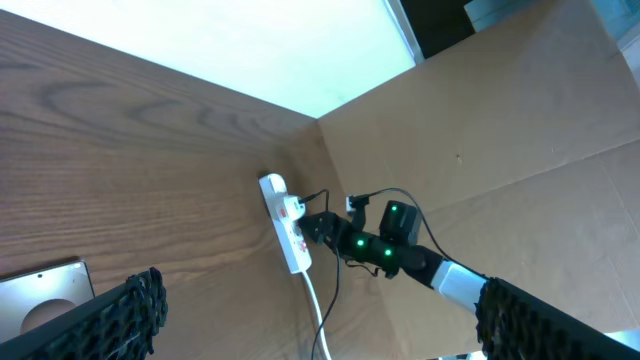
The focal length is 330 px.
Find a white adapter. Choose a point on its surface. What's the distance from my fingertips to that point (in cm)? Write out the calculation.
Where the fingertips would meet: pixel (319, 295), depth: about 9.5 cm
White adapter: pixel (285, 208), depth: about 63.1 cm
Forward = object depth - fingertip depth = 63.1 - 9.5 = 53.6 cm
Right of the fingertips: about -7.1 cm
Down from the fingertips: about 2.1 cm
Total distance = sqrt(forward^2 + right^2 + down^2) = sqrt(53.6^2 + (-7.1)^2 + 2.1^2) = 54.1 cm
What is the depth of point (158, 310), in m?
0.10
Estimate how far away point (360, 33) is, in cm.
66.8
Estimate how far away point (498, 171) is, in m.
0.84
